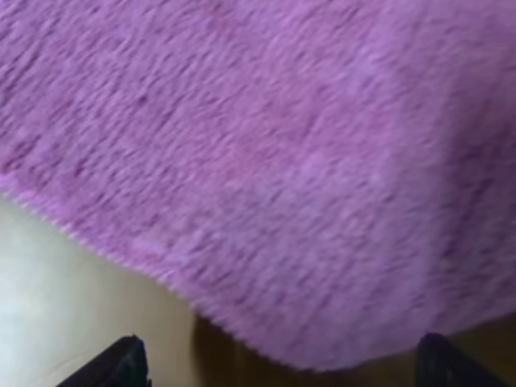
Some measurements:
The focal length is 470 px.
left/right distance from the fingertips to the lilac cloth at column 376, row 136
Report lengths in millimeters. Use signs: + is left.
-27
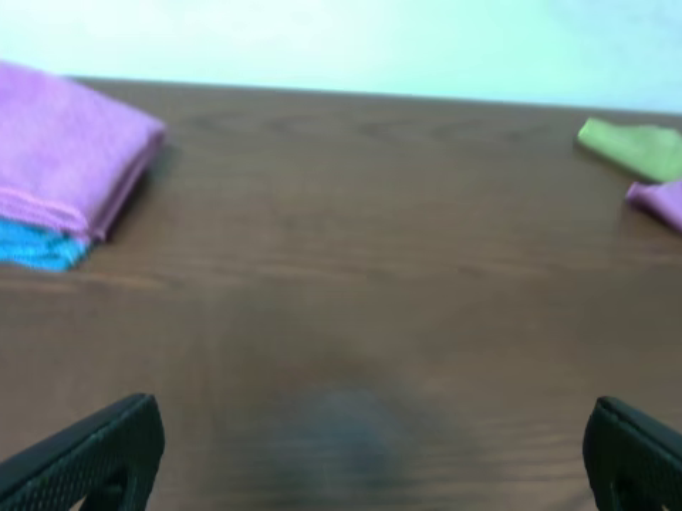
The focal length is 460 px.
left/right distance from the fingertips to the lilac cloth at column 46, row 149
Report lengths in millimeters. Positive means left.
248
